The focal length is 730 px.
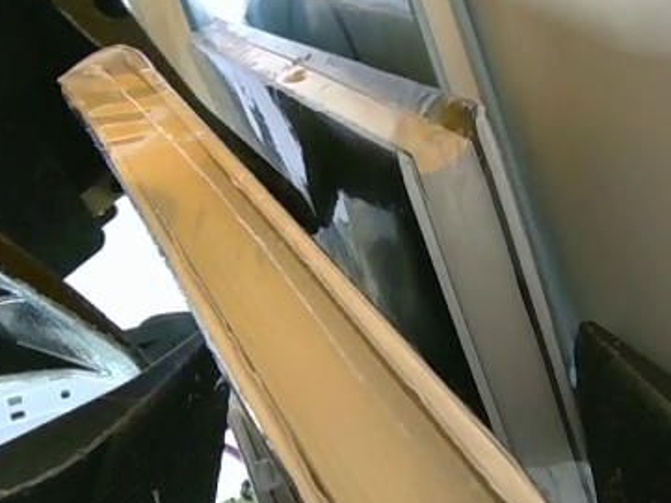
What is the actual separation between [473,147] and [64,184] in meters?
0.137

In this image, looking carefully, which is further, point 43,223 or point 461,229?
point 43,223

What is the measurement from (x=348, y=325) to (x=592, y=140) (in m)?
0.059

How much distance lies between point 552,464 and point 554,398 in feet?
0.043

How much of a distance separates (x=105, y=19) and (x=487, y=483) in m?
0.161

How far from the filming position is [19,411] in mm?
493

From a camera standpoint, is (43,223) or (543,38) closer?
(543,38)

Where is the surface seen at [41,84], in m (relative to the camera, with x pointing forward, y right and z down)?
(0.211, -0.081, -0.047)

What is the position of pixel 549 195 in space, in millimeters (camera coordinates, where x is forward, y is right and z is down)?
(148, 45, -12)

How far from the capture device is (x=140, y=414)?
3.92 inches

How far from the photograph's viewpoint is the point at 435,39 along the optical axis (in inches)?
6.24

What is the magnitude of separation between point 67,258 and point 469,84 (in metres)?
0.132

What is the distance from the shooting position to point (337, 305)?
0.348 feet

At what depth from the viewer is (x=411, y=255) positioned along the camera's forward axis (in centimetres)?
14.6

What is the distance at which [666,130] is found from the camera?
0.349 ft

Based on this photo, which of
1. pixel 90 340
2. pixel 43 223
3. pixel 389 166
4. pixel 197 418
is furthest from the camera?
pixel 43 223

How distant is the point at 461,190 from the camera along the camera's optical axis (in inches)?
5.17

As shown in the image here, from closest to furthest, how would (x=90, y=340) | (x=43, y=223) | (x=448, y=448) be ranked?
1. (x=448, y=448)
2. (x=90, y=340)
3. (x=43, y=223)

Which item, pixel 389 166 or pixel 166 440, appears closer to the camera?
pixel 166 440

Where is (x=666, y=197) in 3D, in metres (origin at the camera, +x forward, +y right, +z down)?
(0.112, 0.053, -0.009)

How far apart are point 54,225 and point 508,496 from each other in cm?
17.6

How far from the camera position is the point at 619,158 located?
120 mm

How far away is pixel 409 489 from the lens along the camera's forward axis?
0.272ft
